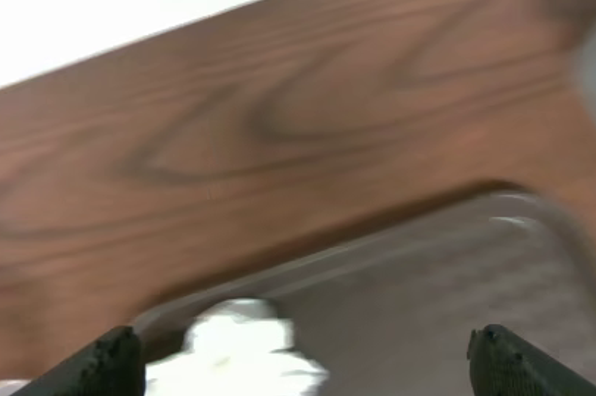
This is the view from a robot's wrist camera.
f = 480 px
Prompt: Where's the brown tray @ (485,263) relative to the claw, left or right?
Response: right

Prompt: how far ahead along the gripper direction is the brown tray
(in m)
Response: 0.17

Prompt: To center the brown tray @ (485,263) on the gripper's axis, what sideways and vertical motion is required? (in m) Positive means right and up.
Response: [0.11, -0.10]

